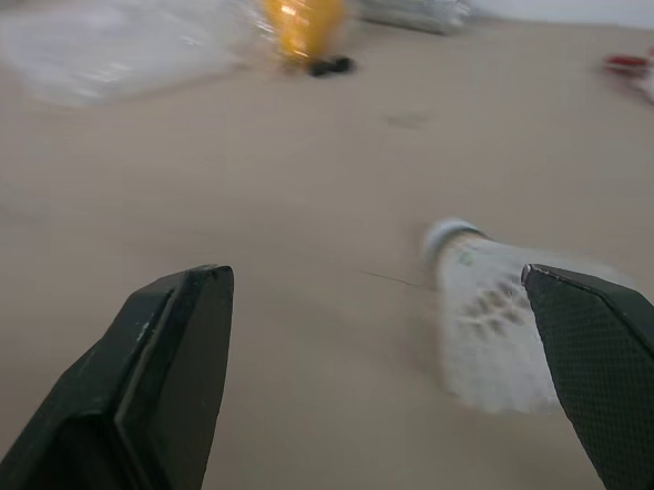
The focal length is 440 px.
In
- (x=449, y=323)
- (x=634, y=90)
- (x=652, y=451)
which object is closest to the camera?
(x=652, y=451)

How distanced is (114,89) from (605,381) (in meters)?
0.385

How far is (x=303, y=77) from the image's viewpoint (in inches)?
14.92

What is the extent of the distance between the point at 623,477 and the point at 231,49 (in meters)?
0.432

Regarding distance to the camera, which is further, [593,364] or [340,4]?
[340,4]

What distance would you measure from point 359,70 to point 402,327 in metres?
0.283

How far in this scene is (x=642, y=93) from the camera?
1.076 ft

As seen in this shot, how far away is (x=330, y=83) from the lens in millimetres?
368

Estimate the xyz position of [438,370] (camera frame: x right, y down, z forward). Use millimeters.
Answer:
(41, 46, 158)

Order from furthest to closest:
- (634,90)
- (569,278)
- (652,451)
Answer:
(634,90), (569,278), (652,451)

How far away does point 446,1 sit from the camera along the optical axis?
0.421 meters

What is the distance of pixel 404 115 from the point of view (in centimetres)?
31.7

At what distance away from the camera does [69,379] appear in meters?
0.059

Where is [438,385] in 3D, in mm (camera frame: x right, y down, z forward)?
(39, 49, 152)

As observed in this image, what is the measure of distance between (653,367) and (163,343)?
71mm

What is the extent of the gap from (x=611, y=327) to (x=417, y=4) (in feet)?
1.465

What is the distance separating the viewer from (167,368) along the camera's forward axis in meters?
0.061

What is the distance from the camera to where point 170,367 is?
0.203 feet

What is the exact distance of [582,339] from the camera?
0.078m

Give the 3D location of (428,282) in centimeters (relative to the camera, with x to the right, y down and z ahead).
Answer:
(4.5, 1.6, 19.2)

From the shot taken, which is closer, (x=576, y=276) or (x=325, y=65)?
(x=576, y=276)

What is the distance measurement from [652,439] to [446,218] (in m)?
0.167

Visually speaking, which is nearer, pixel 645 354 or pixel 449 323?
pixel 645 354
